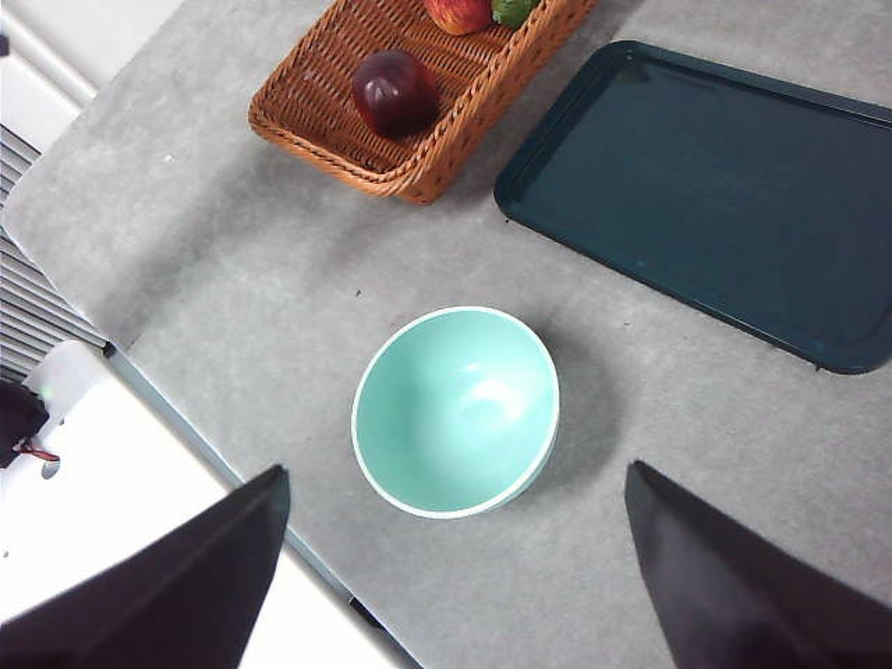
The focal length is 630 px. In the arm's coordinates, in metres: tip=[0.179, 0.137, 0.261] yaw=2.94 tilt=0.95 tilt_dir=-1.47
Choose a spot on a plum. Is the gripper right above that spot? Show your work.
Plum: at (393, 89)
Where the gripper would land: (636, 613)
Error right in the picture ≈ -0.118 m
Error up in the picture ≈ 0.351 m
Picture right, in the arm's axes = (cos(yaw), sin(yaw)) = (cos(2.94), sin(2.94)) = (-0.980, 0.200)
Picture up, in the arm's axes = (-sin(yaw), cos(yaw)) = (-0.200, -0.980)
Move = error right × picture right + error up × picture up = -0.118 × (-0.980, 0.200) + 0.351 × (-0.200, -0.980) = (0.045, -0.368) m
New position = tip + move = (0.179, 0.137) + (0.045, -0.368) = (0.224, -0.231) m
Length of the move = √(0.045² + (-0.368)²) = 0.371 m
Lined up (within 0.02 m)? 0.371 ≥ 0.02, so no
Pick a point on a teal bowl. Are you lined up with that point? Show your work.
Teal bowl: at (457, 409)
Where the gripper would land: (636, 613)
Error right in the picture ≈ -0.090 m
Error up in the picture ≈ 0.116 m
Picture right, in the arm's axes = (cos(yaw), sin(yaw)) = (cos(2.94), sin(2.94)) = (-0.980, 0.200)
Picture up, in the arm's axes = (-sin(yaw), cos(yaw)) = (-0.200, -0.980)
Move = error right × picture right + error up × picture up = -0.090 × (-0.980, 0.200) + 0.116 × (-0.200, -0.980) = (0.065, -0.132) m
New position = tip + move = (0.179, 0.137) + (0.065, -0.132) = (0.244, 0.005) m
Length of the move = √(0.065² + (-0.132)²) = 0.147 m
Lined up (within 0.02 m)? 0.147 ≥ 0.02, so no
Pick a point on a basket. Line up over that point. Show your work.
Basket: at (460, 105)
Where the gripper would land: (636, 613)
Error right in the picture ≈ -0.063 m
Error up in the picture ≈ 0.305 m
Picture right, in the arm's axes = (cos(yaw), sin(yaw)) = (cos(2.94), sin(2.94)) = (-0.980, 0.200)
Picture up, in the arm's axes = (-sin(yaw), cos(yaw)) = (-0.200, -0.980)
Move = error right × picture right + error up × picture up = -0.063 × (-0.980, 0.200) + 0.305 × (-0.200, -0.980) = (0.001, -0.311) m
New position = tip + move = (0.179, 0.137) + (0.001, -0.311) = (0.180, -0.174) m
Length of the move = √(0.001² + (-0.311)²) = 0.311 m
Lined up to begin with (within 0.02 m)? 0.311 ≥ 0.02, so no
